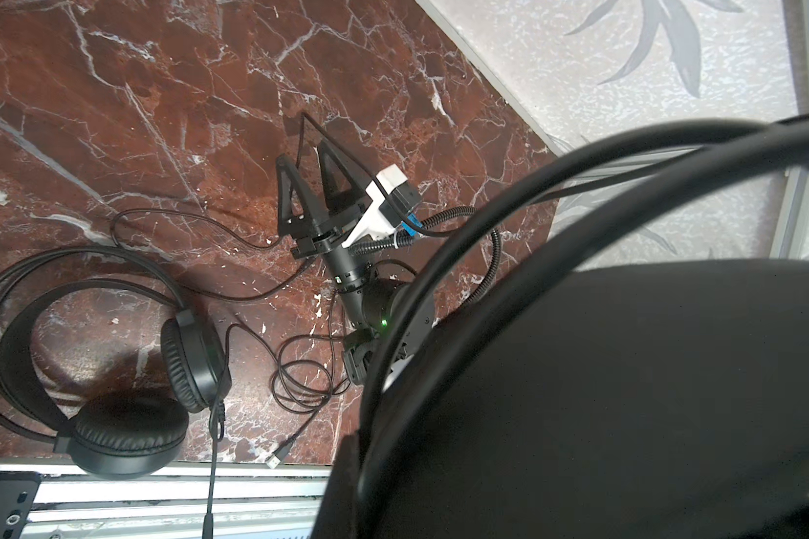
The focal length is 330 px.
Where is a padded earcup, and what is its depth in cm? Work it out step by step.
Position in the image: (170, 336)
Edge pixels: (163, 324), (195, 412)
Apparent size = √((195 − 163)² + (412 − 324)²) = 94 px
Physical size ≈ 9.2 cm
Distance = focal length × physical size ÷ apparent size = 330 × 9.2 ÷ 94 = 32.3 cm
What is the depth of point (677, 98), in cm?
57.3
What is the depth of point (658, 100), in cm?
59.0
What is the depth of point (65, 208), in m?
0.339
